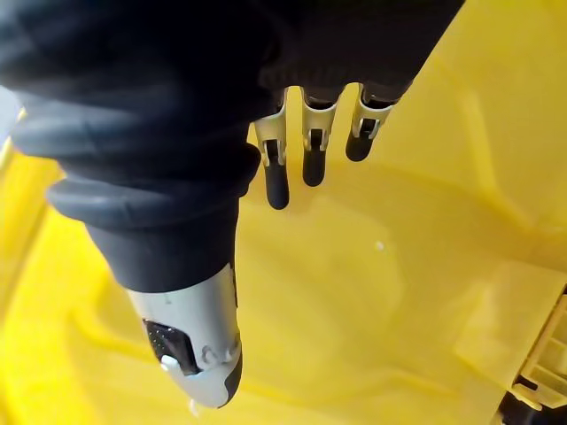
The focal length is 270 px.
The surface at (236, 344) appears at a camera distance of 7.5 centimetres.
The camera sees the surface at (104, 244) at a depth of 5.4 centimetres.
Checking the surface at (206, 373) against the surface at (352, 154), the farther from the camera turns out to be the surface at (352, 154).
